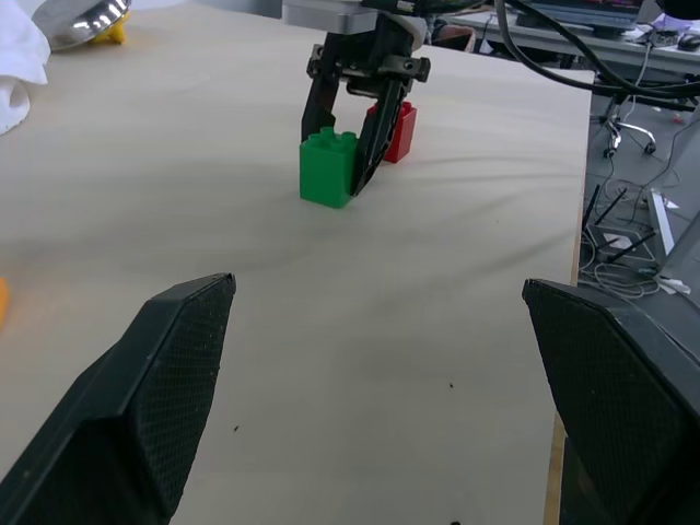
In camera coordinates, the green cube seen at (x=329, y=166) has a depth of 269mm.
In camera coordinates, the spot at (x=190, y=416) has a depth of 73mm.
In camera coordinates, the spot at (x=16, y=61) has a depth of 372mm.
